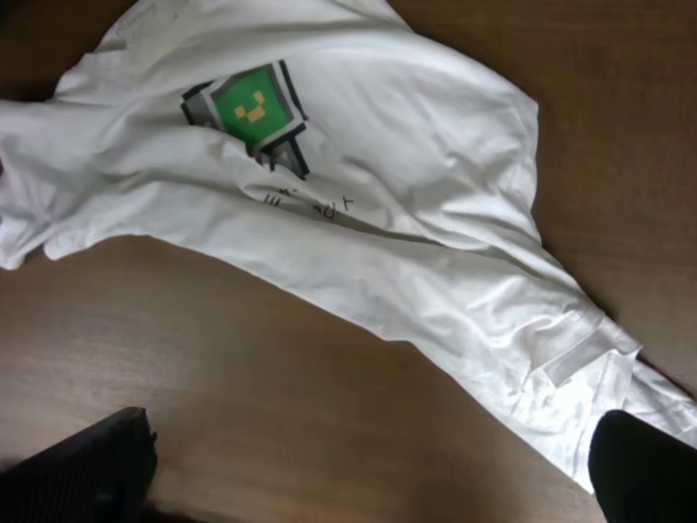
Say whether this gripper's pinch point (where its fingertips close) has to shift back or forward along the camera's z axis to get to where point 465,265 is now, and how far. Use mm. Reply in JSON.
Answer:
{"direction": "forward", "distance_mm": 280}

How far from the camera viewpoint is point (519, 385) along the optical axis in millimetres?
375

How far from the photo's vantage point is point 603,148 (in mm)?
354

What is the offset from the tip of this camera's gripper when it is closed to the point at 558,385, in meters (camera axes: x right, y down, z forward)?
(0.149, 0.056, 0.241)

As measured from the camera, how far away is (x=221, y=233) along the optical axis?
1.417ft

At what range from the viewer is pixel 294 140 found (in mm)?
412

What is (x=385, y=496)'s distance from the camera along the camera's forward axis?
43.6 cm

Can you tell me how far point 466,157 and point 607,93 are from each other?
11.5 centimetres

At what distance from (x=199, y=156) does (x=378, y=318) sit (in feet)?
0.711

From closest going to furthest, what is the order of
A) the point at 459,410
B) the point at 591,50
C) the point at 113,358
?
the point at 591,50, the point at 459,410, the point at 113,358

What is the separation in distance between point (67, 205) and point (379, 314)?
316 millimetres

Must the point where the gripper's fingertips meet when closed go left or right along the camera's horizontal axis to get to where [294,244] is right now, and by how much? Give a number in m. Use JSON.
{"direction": "left", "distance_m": 0.051}

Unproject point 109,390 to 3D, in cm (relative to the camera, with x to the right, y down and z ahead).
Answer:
(-24.5, 13.2, 49.6)

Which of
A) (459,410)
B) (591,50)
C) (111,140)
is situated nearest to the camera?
(591,50)

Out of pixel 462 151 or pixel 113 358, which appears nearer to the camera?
pixel 462 151

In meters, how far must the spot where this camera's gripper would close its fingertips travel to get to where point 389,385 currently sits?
0.337

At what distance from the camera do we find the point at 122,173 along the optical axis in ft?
1.501

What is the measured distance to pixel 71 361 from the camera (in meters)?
0.503

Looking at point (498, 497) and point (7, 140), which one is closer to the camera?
point (498, 497)

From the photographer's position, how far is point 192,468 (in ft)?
1.587

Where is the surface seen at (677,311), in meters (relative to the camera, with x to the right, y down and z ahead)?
(0.258, 0.039, 0.354)

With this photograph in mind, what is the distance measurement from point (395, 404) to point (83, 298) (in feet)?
1.084

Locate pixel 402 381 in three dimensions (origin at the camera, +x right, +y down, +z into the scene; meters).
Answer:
(0.049, 0.106, 0.417)

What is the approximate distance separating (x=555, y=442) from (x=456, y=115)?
0.929 ft

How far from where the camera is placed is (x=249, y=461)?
0.466m

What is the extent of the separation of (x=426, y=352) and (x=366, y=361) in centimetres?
5.6

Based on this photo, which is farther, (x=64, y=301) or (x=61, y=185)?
(x=64, y=301)
